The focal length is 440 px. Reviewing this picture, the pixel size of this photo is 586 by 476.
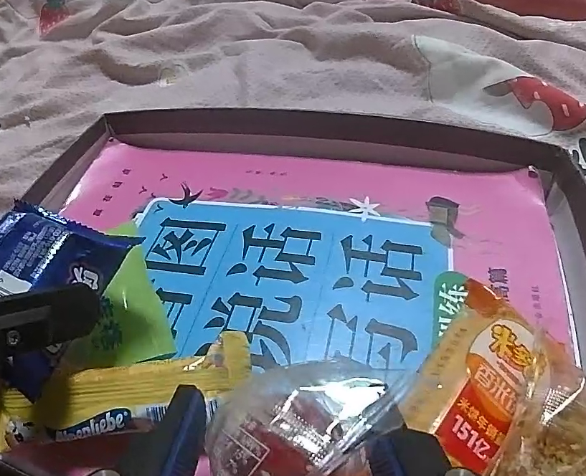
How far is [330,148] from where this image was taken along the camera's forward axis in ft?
0.869

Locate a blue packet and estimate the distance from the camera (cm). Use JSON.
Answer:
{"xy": [41, 254], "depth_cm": 13.9}

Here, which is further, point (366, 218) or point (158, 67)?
point (158, 67)

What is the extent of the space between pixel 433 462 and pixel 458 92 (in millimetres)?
299

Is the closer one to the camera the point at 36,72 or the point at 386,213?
the point at 386,213

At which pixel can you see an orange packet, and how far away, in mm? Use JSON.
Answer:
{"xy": [507, 398], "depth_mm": 121}

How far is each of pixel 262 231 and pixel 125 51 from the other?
294 millimetres

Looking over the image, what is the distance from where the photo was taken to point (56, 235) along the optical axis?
143mm

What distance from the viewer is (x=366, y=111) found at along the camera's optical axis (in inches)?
12.28

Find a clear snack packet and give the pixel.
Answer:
(292, 444)

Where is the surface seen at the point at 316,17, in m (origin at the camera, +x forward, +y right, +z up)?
(0.459, 0.027, 0.253)

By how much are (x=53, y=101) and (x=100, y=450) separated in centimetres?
33.3

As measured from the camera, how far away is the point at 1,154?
0.984ft

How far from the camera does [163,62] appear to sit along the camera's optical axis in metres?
0.386

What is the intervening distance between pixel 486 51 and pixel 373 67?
0.375 ft

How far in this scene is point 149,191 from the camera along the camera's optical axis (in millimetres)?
258

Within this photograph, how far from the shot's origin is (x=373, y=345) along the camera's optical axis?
17.1cm

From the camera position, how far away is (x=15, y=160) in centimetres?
29.4

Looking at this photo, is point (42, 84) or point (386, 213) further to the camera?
point (42, 84)

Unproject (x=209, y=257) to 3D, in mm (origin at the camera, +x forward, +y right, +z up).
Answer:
(214, -41, -9)
